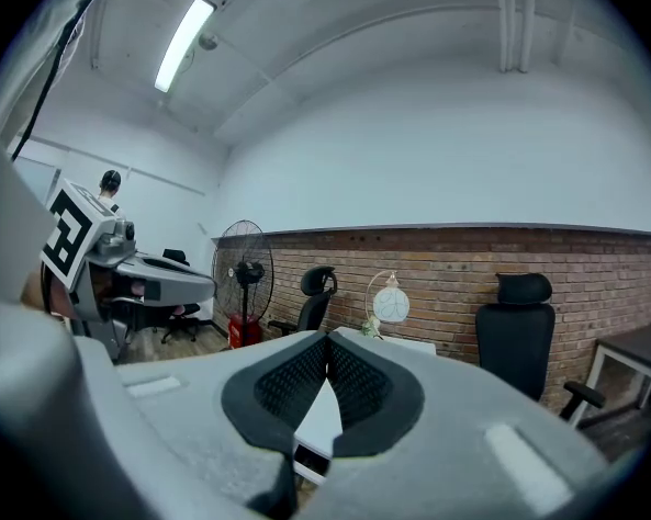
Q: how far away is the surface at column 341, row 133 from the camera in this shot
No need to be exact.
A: 116 cm
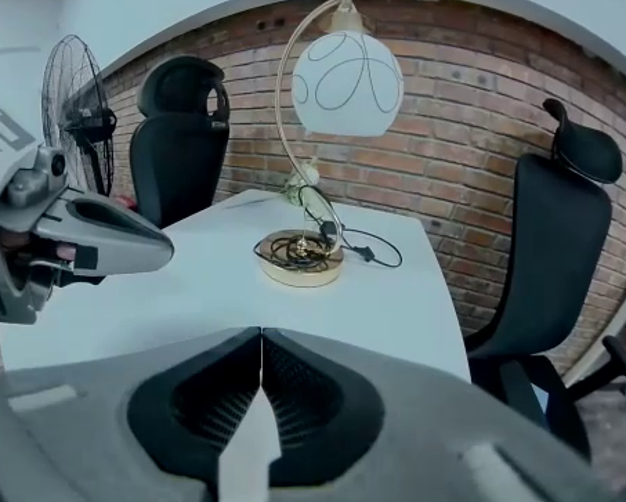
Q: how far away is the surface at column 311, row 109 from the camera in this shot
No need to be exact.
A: 19 cm
